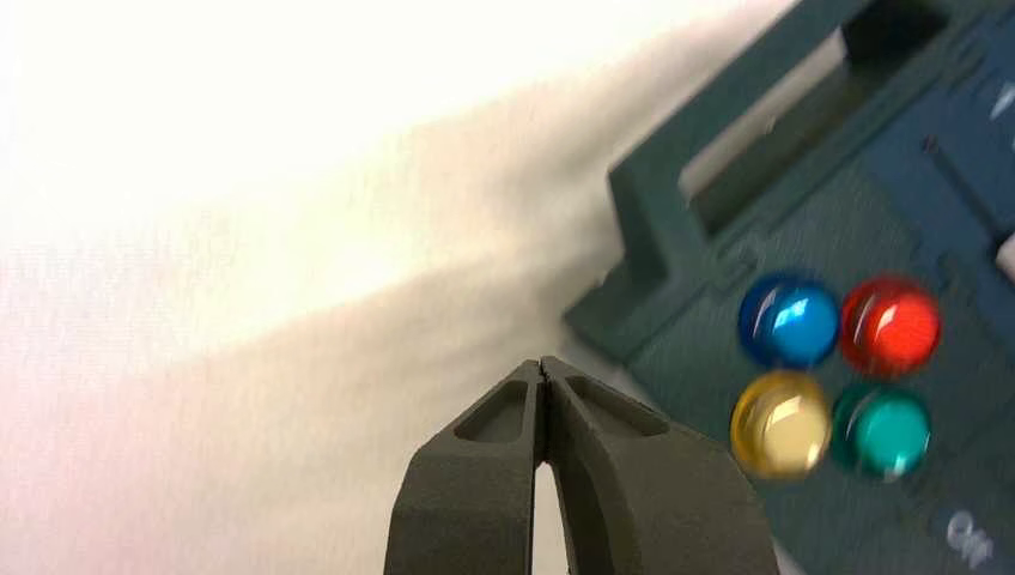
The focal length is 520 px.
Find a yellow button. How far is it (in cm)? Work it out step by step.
Location: (780, 425)
Opposite edges: (780, 370), (780, 477)
Size in the image = 477 - 370 = 107 px
Actual size ≈ 3.4 cm
Distance from the camera = focal length × actual size / size in the image = 520 × 3.4 / 107 = 16.5 cm
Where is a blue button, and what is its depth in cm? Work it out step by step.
Location: (791, 308)
Opposite edges: (740, 320), (838, 320)
Size in the image = 838 - 740 = 98 px
Actual size ≈ 3.1 cm
Distance from the camera = focal length × actual size / size in the image = 520 × 3.1 / 98 = 16.4 cm
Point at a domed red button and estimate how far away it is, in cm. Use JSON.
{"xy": [889, 310], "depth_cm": 16.1}
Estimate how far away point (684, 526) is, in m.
0.069
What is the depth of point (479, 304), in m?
0.236
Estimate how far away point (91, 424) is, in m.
0.228
